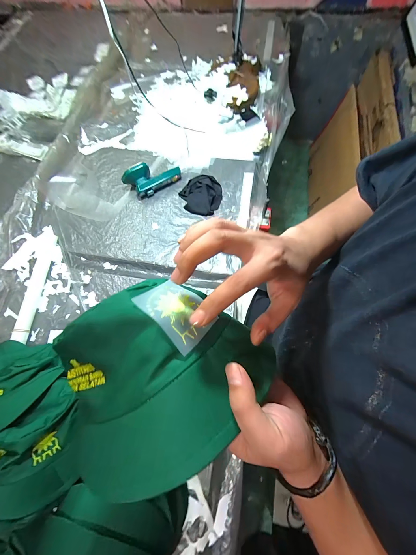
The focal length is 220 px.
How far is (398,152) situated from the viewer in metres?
0.278

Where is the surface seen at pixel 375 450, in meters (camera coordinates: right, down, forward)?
(0.134, 0.139, 0.178)

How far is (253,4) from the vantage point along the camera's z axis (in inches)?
50.46

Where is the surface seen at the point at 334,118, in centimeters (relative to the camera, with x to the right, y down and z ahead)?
(80.5, -101.1, 141.2)

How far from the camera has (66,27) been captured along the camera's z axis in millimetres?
1151

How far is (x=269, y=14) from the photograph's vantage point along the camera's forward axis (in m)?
1.354

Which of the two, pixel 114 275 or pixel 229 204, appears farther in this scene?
pixel 229 204

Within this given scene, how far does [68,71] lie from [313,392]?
63.22 inches

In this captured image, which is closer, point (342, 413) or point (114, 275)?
point (342, 413)

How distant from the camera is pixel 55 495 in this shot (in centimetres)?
38.7

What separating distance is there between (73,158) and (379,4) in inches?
71.22

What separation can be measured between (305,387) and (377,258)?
179 millimetres

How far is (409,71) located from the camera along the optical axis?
3.663 feet

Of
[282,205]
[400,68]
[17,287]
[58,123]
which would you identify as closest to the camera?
[17,287]

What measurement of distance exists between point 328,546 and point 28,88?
1.678m

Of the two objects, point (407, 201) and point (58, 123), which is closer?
point (407, 201)

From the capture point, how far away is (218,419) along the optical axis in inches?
6.65

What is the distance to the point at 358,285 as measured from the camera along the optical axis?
228mm

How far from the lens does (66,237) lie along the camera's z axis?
0.704 meters

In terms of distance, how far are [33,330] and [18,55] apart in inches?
56.37

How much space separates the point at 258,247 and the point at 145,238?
0.561 metres

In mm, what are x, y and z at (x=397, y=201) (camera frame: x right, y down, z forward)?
(189, -76, 222)

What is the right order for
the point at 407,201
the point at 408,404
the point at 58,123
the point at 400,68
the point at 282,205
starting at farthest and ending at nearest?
1. the point at 282,205
2. the point at 400,68
3. the point at 58,123
4. the point at 407,201
5. the point at 408,404
